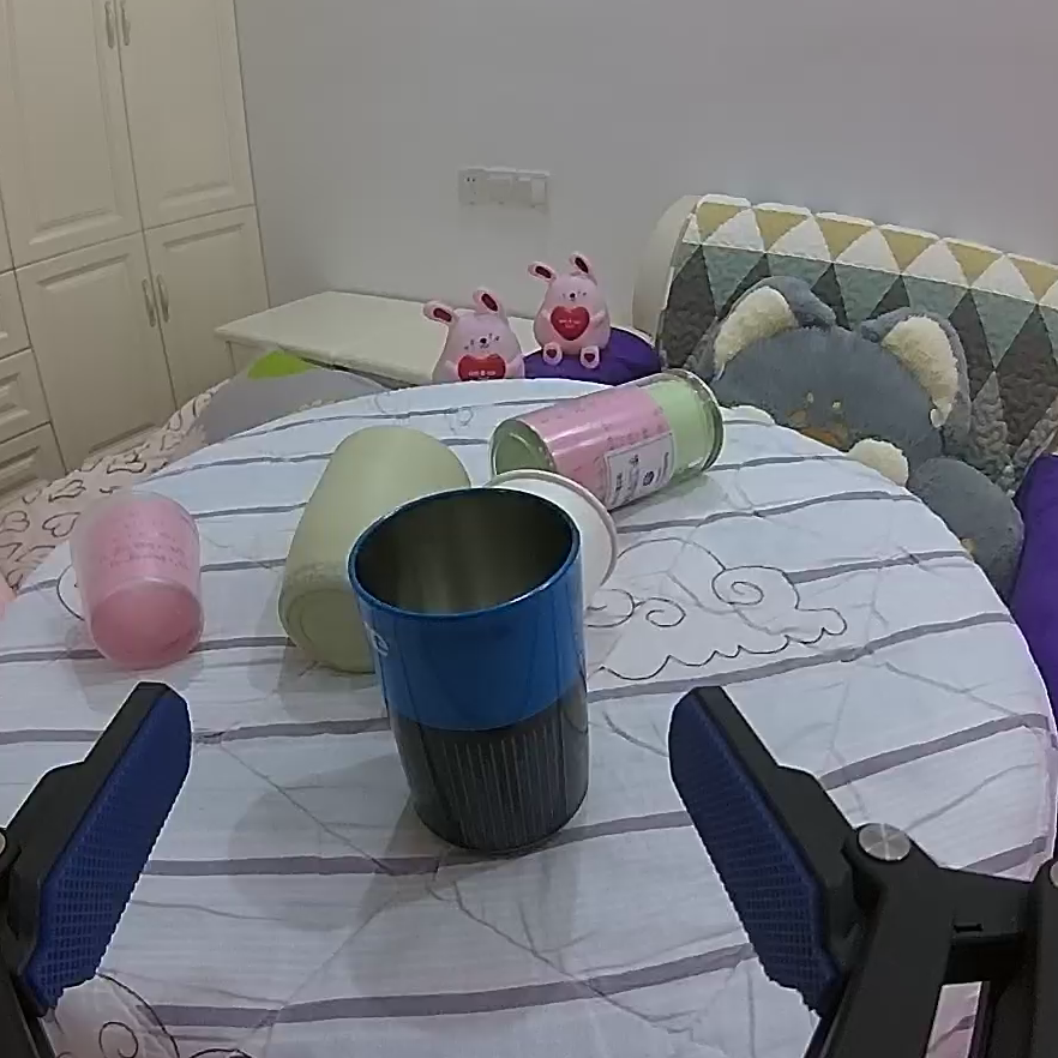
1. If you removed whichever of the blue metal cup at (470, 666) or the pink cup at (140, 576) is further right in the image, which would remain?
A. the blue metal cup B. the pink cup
B
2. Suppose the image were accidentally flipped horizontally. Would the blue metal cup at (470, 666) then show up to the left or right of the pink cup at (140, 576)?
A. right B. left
B
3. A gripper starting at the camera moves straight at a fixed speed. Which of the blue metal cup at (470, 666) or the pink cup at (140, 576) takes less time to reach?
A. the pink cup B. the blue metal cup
B
